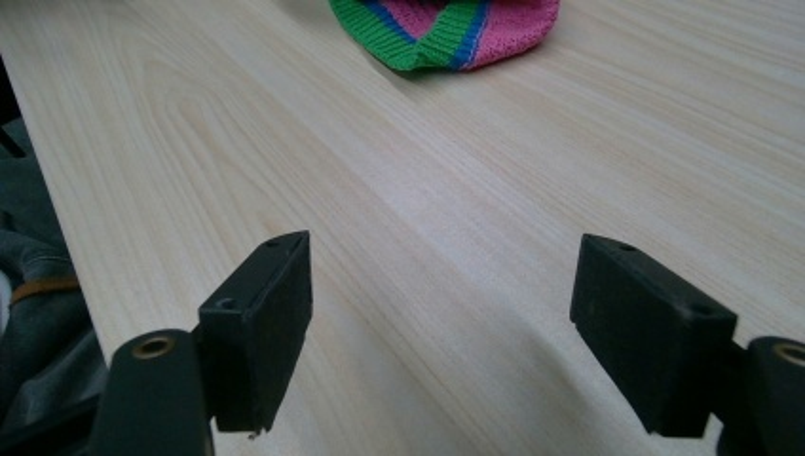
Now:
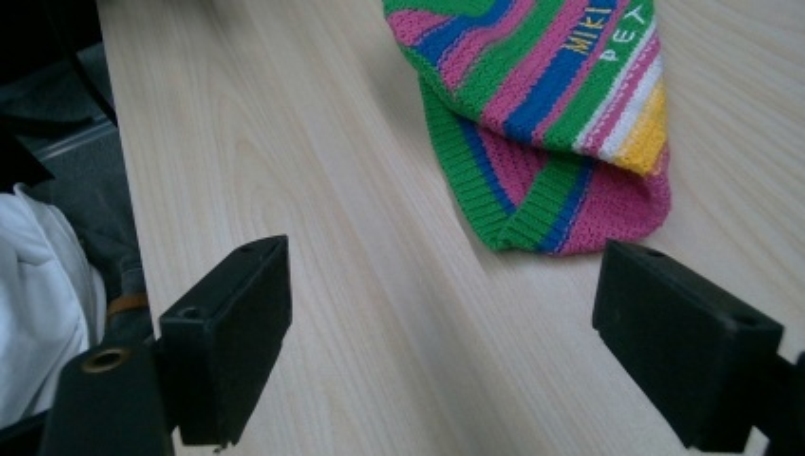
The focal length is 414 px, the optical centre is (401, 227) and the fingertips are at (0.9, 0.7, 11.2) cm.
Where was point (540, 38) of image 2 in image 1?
out of view
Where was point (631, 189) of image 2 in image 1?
[525, 7]
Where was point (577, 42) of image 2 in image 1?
out of view
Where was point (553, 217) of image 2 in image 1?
[460, 35]
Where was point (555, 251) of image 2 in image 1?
[469, 60]
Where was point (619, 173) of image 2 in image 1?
[513, 2]
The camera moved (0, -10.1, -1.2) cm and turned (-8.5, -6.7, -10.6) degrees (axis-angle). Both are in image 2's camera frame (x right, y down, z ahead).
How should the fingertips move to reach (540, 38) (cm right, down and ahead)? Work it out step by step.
In image 1: out of view, so can't triangulate
Depth ~ 22.2 cm
Right of the camera = (x - centre x) * depth / focal length = (540 - 401) * 22.2 / 414 = 7.5 cm
Down from the camera = (y - centre y) * depth / focal length = (38 - 227) * 22.2 / 414 = -10.1 cm
From the fingertips = (right, down, depth) - fingertips = (7.5, -10.1, 22.2) - (0.9, 0.7, 11.2) = (6.6, -10.8, 11.0) cm
If I closed now, would that point be between the fingertips? no
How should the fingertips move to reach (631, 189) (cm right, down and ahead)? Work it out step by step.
In image 1: (525, 7)
Lens distortion: small
Without the rotation = (525, 7) rotated by (8.5, 6.7, 10.6) degrees = (646, -57)
Disparity in y = -57 - 189 = -246 px
Pixels from centre = -57 - 227 = -284 px
Depth = (focal length * move down - pixels from centre * move ahead) / disparity = (414 * (-10.1) - (-284) * (-1.2)) / (-246) = (-4181.4 - 340.8) / (-246) = -4522.2 / (-246) = 18.4 cm
Right of the camera = (x - centre x) * depth / focal length = (631 - 401) * 18.4 / 414 = 10.2 cm
Down from the camera = (y - centre y) * depth / focal length = (189 - 227) * 18.4 / 414 = -1.7 cm
From the fingertips = (right, down, depth) - fingertips = (10.2, -1.7, 18.4) - (0.9, 0.7, 11.2) = (9.3, -2.4, 7.2) cm
If I closed now, would that point be between the fingertips? no
